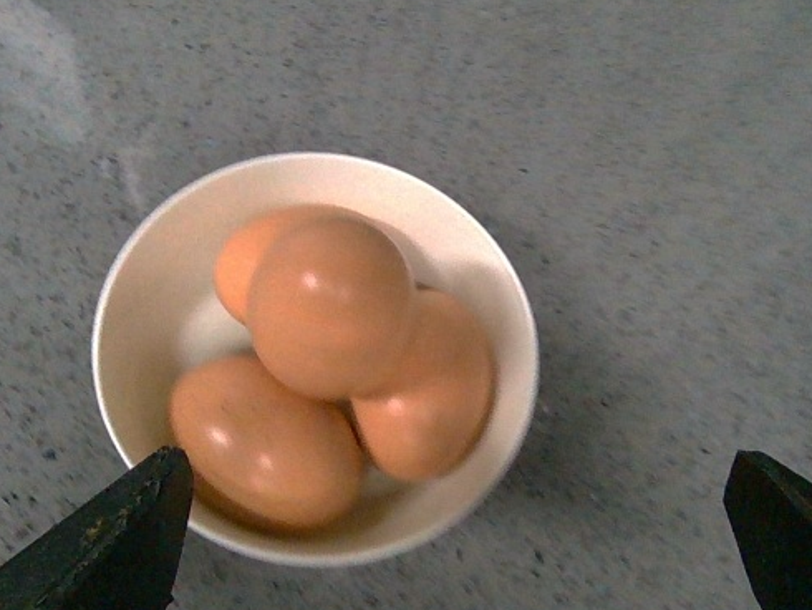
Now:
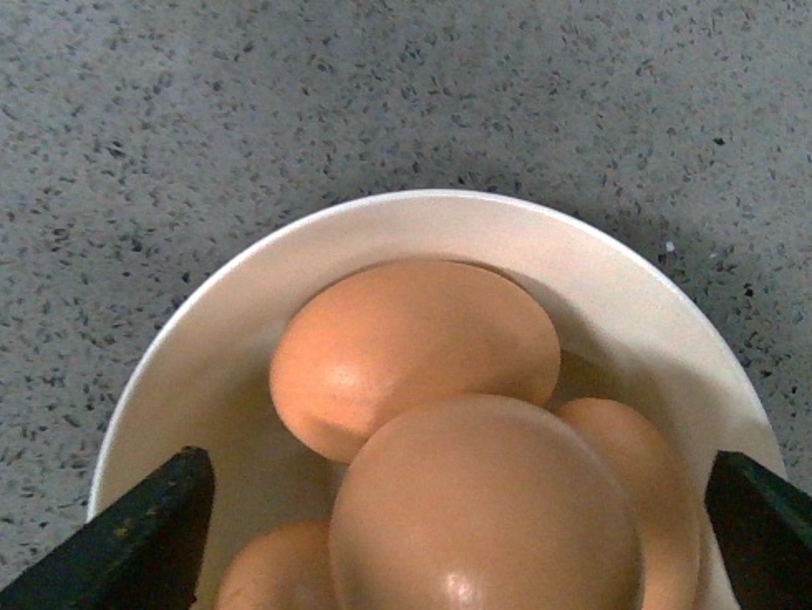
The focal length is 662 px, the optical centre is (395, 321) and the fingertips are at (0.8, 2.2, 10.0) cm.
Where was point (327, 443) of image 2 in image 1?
[241, 300]
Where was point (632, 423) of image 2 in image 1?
[444, 300]
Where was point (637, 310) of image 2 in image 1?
[444, 231]
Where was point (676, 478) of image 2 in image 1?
[474, 331]
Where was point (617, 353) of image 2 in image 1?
[440, 268]
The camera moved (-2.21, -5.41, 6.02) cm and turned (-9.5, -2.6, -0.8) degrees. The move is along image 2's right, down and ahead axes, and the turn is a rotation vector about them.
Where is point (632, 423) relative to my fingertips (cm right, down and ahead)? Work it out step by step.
Same point in image 1: (444, 300)
Lens distortion: small
With the camera's turn undone = (444, 300) rotated by (9.5, 2.6, 0.8) degrees = (477, 189)
Parallax in y = 189 - 423 = -234 px
Pixels from centre = 189 - 321 = -132 px
Depth = (focal length · move down - pixels from centre · move ahead) / parallax = (662 · (-5.41) - (-132) · 6.02) / (-234) = (-3581.42 - (-794.64)) / (-234) = -2786.78 / (-234) = 11.9 cm
Right of the camera = (x - centre x) · depth / focal length = (632 - 395) · 11.9 / 662 = 4.3 cm
Down from the camera = (y - centre y) · depth / focal length = (423 - 321) · 11.9 / 662 = 1.8 cm
From the fingertips = (right, down, depth) - fingertips = (4.3, 1.8, 11.9) - (0.8, 2.2, 10.0) = (3.5, -0.4, 1.9) cm
Between the fingers? no
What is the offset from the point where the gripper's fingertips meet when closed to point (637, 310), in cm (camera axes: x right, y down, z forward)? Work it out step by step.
Same point in image 1: (444, 231)
Lens distortion: small
With the camera's turn undone = (444, 231) rotated by (9.5, 2.6, 0.8) degrees = (479, 116)
Parallax in y = 116 - 310 = -194 px
Pixels from centre = 116 - 321 = -205 px
Depth = (focal length · move down - pixels from centre · move ahead) / parallax = (662 · (-5.41) - (-205) · 6.02) / (-194) = (-3581.42 - (-1234.1)) / (-194) = -2347.32 / (-194) = 12.1 cm
Right of the camera = (x - centre x) · depth / focal length = (637 - 395) · 12.1 / 662 = 4.4 cm
Down from the camera = (y - centre y) · depth / focal length = (310 - 321) · 12.1 / 662 = -0.2 cm
From the fingertips = (right, down, depth) - fingertips = (4.4, -0.2, 12.1) - (0.8, 2.2, 10.0) = (3.6, -2.4, 2.1) cm
Between the fingers? no
